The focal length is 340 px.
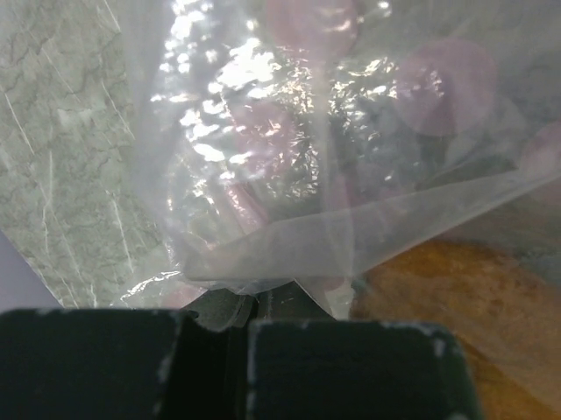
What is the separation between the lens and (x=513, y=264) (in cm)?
10.7

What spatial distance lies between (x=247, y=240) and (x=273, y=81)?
0.070 metres

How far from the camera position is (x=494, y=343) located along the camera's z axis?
0.094 m

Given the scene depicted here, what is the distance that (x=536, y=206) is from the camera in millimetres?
101

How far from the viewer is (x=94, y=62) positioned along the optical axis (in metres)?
0.134

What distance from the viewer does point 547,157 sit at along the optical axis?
93 mm

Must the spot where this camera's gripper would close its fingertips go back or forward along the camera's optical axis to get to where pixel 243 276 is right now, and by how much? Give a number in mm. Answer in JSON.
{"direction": "back", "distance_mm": 43}

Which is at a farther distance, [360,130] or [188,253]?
[188,253]

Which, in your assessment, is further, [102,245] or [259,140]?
[102,245]

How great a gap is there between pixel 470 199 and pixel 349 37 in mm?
61

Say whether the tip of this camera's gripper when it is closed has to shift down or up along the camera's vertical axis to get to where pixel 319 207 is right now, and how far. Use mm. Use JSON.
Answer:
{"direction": "up", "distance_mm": 19}

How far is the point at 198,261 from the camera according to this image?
17.2 cm

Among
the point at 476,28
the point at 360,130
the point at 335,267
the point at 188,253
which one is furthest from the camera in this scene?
the point at 188,253

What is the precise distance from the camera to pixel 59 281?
0.823 ft

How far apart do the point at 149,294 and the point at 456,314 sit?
176 mm

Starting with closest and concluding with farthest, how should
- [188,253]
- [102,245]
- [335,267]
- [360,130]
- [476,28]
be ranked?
1. [476,28]
2. [360,130]
3. [335,267]
4. [188,253]
5. [102,245]

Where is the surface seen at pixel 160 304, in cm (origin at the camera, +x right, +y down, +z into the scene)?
(-7.4, 5.8, 21.4)

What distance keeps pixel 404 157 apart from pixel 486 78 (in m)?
0.030

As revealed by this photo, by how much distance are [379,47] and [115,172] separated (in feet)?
0.426

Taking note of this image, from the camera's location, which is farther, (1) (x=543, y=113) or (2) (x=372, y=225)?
(2) (x=372, y=225)

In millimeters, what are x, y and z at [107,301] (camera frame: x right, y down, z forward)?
(-121, 63, 240)

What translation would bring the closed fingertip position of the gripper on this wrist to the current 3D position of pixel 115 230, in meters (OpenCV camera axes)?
(-0.085, -0.007, 0.041)

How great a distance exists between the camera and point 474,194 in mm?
105

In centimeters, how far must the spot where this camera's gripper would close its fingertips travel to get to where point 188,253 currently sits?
4.6

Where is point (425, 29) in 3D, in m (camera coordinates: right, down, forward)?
(0.038, -0.048, 0.089)

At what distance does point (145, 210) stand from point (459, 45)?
146mm

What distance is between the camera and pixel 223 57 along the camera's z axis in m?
0.112
